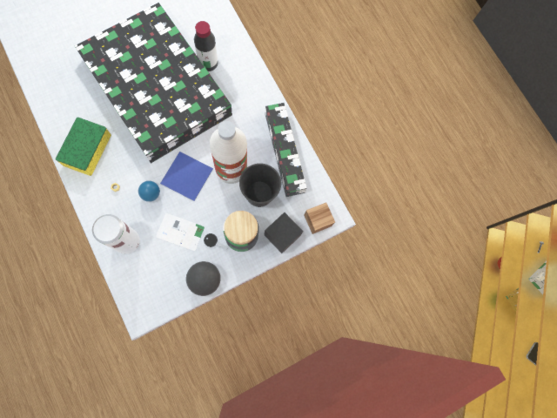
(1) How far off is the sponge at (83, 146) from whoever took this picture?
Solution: approx. 91.1 centimetres
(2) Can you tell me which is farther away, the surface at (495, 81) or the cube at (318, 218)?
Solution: the surface at (495, 81)
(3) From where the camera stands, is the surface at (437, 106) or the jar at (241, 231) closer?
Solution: the jar at (241, 231)
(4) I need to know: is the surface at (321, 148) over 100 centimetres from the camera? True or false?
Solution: true
